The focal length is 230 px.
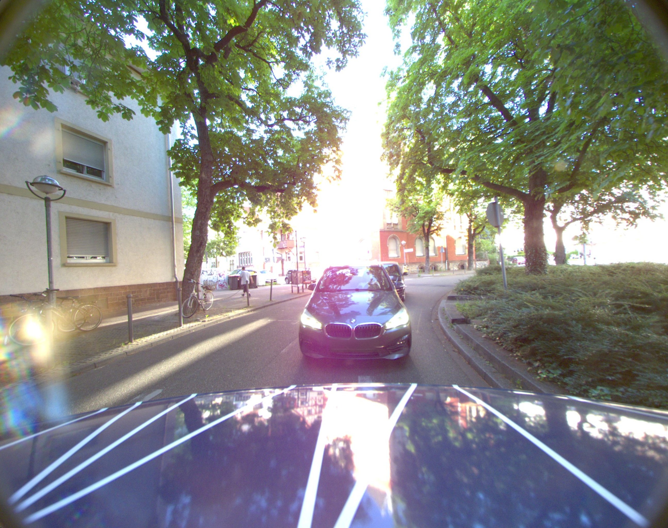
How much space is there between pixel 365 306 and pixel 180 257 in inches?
434

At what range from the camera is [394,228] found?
1104 inches

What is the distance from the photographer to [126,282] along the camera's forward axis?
925 centimetres

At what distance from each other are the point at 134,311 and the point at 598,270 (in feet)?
53.2

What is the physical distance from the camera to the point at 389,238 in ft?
89.9

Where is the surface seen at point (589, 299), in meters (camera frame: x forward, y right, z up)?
(3.61, 3.92, -0.51)

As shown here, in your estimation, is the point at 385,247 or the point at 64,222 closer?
the point at 64,222

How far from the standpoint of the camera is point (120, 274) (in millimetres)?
9079

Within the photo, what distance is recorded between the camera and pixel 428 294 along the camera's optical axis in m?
11.7

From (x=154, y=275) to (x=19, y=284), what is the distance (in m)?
3.75

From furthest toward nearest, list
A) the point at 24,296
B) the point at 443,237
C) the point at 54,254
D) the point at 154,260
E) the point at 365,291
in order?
the point at 443,237 > the point at 154,260 > the point at 54,254 > the point at 24,296 > the point at 365,291

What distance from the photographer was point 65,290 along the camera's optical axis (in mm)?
7439

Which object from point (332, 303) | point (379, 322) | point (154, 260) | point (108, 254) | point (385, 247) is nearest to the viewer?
point (379, 322)

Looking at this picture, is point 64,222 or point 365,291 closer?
point 365,291

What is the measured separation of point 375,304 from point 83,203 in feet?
34.9

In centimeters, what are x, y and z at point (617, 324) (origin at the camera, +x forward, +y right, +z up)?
(266, 320, -66)

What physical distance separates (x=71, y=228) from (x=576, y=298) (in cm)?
1352

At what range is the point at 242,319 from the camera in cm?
776

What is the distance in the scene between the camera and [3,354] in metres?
4.86

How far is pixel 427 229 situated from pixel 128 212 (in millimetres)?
24929

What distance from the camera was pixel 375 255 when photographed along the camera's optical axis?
27.1 meters

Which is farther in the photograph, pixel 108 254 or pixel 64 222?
pixel 108 254

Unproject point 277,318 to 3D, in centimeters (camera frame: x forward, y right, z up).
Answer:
(779, -191, -171)
